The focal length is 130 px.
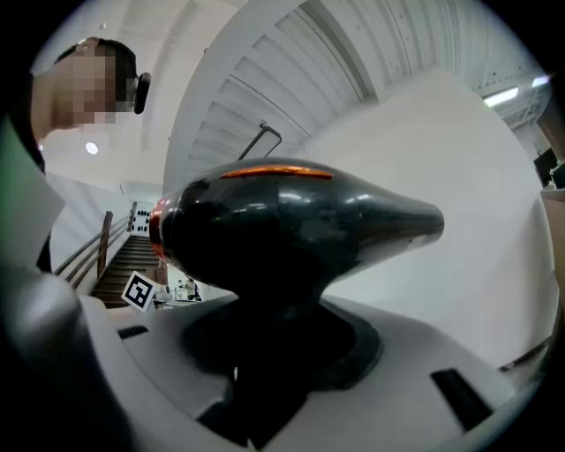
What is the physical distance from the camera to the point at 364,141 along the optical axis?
1.014 metres

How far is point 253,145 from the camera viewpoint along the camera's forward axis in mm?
1066

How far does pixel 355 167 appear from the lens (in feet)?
3.510

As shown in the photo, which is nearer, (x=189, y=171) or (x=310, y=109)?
(x=310, y=109)

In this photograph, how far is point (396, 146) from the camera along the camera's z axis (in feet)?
2.668

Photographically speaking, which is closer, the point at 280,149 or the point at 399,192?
the point at 399,192

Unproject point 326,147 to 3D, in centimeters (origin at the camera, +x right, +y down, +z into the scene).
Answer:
(47.0, -84.5, 130.0)

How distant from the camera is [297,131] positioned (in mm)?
1382

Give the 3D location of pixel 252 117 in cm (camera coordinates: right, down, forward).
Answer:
(-31.8, -109.9, 113.0)

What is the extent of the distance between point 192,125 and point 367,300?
2.200 m

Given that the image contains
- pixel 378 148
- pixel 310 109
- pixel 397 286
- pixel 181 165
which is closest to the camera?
pixel 397 286

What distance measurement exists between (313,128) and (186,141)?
143.7 centimetres

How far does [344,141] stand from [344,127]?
19.6 cm

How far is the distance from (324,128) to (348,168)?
65.8cm

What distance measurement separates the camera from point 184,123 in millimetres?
893

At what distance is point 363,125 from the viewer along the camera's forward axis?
101.7 cm

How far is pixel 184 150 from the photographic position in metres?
1.173

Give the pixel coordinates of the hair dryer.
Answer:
[290,224]
